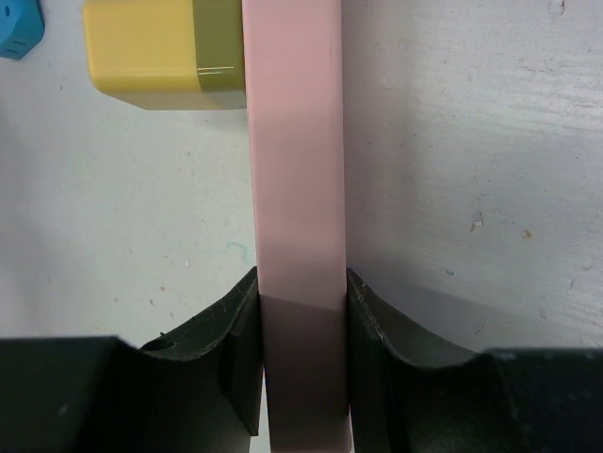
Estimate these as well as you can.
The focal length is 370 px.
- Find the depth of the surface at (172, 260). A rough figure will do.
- 20 cm
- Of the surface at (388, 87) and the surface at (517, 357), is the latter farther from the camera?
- nope
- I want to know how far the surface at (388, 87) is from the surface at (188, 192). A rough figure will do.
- 11 cm
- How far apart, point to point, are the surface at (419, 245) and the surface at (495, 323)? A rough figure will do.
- 4 cm
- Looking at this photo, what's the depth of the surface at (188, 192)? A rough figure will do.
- 19 cm
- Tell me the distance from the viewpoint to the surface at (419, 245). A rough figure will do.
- 13 cm
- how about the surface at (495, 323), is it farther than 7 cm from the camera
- yep
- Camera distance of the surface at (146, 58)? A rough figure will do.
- 10 cm
